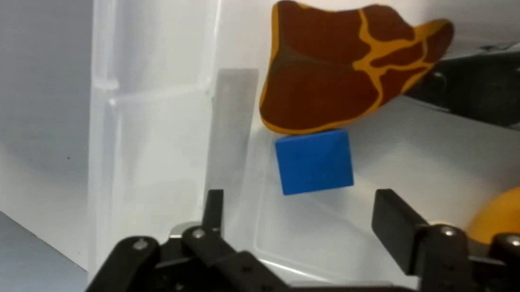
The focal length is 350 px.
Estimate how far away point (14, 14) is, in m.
0.261
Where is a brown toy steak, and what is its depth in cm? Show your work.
Position in the image: (320, 74)
Endpoints: (269, 66), (424, 74)
Span in pixels = √((424 − 269)² + (74 − 66)²) = 155 px
Physical span ≈ 7.2 cm
Depth = focal length × physical span / span in pixels = 350 × 7.2 / 155 = 16.3 cm
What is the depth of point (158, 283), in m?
0.112
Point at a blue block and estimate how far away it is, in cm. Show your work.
Position in the image: (315, 163)
Endpoints: (278, 167), (351, 157)
Span in pixels = √((351 − 278)² + (167 − 157)²) = 74 px
Physical span ≈ 3.7 cm
Depth = focal length × physical span / span in pixels = 350 × 3.7 / 74 = 17.5 cm
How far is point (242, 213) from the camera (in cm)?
23.7
